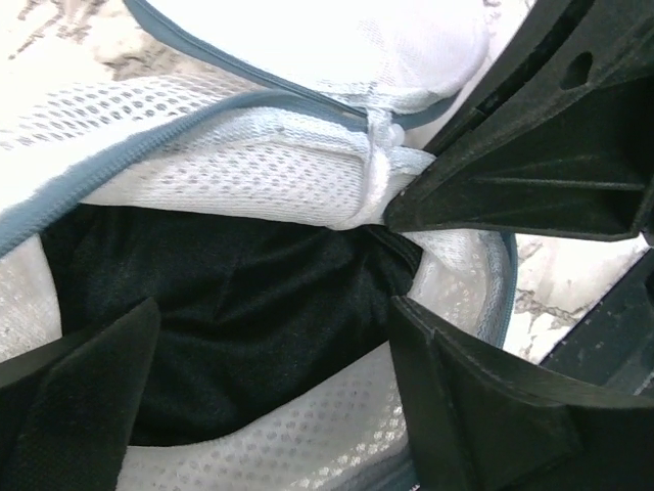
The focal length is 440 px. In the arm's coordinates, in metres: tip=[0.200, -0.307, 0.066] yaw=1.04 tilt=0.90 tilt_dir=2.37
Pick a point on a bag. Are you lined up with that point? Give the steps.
Bag: pixel (215, 276)
Where the gripper would land if lowered straight down: (246, 293)
Error right in the image ≈ -0.014 m
Error up in the image ≈ 0.008 m
Image right, in the arm's axes = (cos(yaw), sin(yaw)) = (cos(1.04), sin(1.04)) = (0.506, 0.862)
Image up, in the arm's axes = (-sin(yaw), cos(yaw)) = (-0.862, 0.506)
Move = error right × image right + error up × image up = -0.014 × (0.506, 0.862) + 0.008 × (-0.862, 0.506) = (-0.014, -0.008) m
Target = tip + move = (0.200, -0.307) + (-0.014, -0.008) = (0.186, -0.315) m
Length of the move = √((-0.014)² + (-0.008)²) = 0.016 m
Lined up (within 0.02 m)? 0.016 < 0.02, so yes
